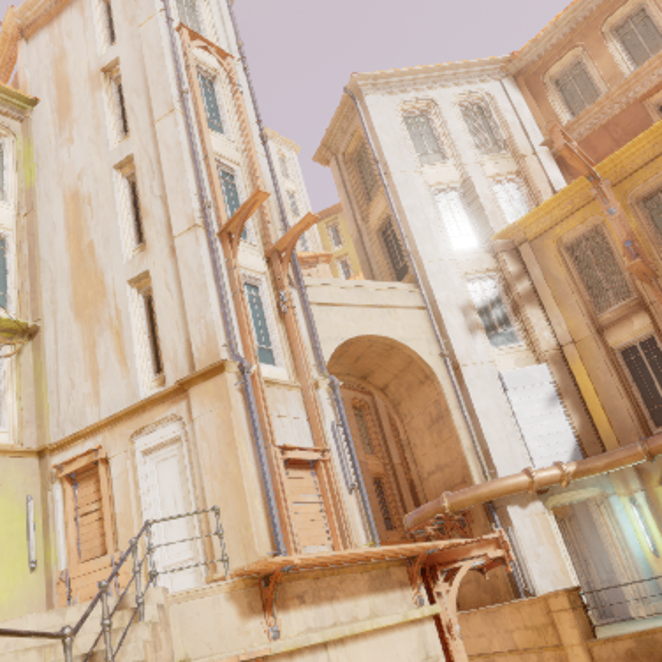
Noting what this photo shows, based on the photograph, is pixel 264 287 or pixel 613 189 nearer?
pixel 264 287

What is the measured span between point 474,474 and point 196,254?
9.66m

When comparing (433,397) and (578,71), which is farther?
(578,71)

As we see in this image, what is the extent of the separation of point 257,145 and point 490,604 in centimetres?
1494

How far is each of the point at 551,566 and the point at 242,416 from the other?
930cm

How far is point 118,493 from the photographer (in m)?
11.9

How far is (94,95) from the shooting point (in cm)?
1789

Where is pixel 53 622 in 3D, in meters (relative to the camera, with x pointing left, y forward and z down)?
(3.56, 6.59, 3.73)

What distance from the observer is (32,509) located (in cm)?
1227

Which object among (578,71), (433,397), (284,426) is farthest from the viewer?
(578,71)

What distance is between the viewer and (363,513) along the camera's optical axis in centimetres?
1241

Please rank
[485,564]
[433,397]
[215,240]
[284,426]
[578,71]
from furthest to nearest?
1. [578,71]
2. [433,397]
3. [215,240]
4. [284,426]
5. [485,564]

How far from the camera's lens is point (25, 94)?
19.0 m

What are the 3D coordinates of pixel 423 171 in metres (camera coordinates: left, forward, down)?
(-3.29, 21.66, -5.55)

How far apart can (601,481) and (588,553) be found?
287 cm

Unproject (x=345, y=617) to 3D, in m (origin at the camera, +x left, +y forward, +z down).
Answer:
(-0.23, 8.10, 4.40)

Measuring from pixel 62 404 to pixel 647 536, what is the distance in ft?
51.6

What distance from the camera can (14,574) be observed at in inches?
451

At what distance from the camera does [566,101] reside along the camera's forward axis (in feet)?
75.2

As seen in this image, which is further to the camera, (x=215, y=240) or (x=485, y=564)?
(x=215, y=240)

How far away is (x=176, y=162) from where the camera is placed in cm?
1490

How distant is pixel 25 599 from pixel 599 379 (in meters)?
16.3

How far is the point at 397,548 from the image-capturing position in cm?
838
